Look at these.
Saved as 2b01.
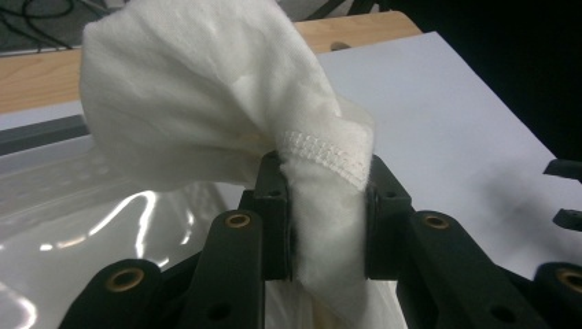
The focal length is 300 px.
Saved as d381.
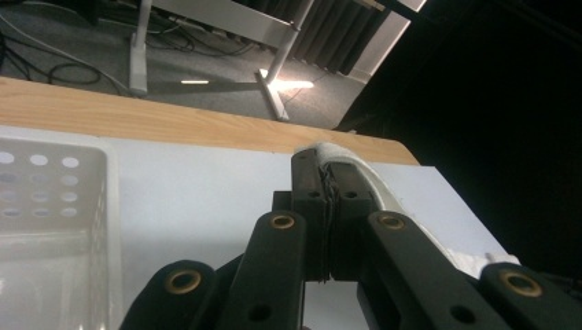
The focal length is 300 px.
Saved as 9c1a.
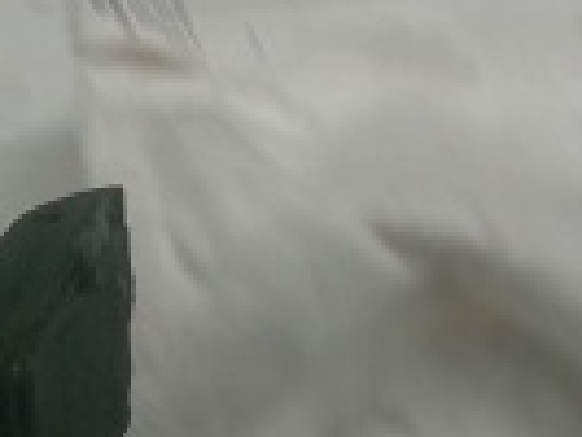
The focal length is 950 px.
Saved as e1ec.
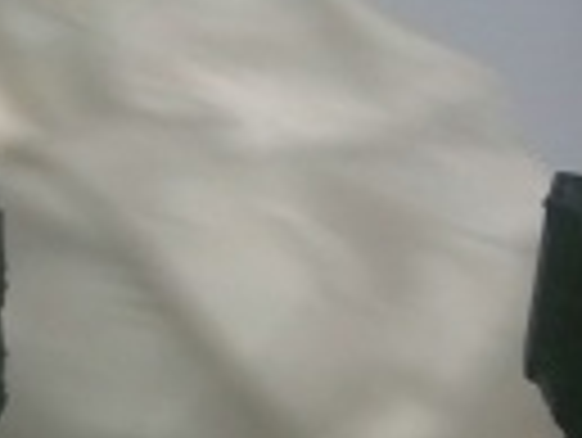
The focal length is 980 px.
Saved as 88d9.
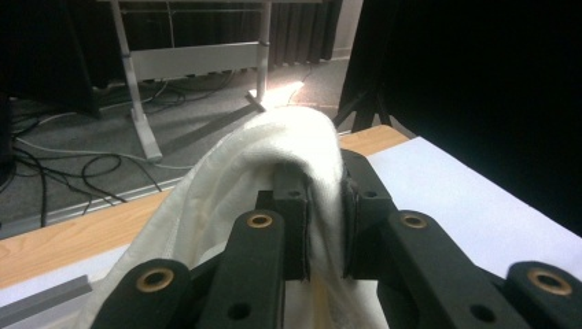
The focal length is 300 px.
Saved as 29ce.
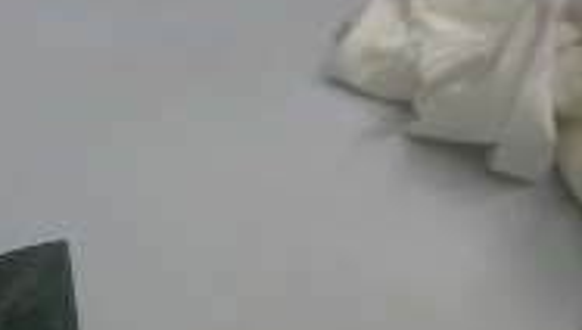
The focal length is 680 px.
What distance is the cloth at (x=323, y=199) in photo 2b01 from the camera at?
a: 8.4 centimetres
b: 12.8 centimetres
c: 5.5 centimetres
a
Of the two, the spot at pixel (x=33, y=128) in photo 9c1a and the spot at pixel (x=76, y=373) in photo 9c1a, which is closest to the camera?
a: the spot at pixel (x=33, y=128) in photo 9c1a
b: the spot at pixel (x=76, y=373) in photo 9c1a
b
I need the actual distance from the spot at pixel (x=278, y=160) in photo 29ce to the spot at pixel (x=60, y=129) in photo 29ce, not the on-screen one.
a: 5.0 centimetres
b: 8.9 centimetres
b
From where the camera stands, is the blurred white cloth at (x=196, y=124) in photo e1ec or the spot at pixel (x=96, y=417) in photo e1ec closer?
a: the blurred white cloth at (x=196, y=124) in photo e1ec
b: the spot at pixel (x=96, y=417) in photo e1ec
b
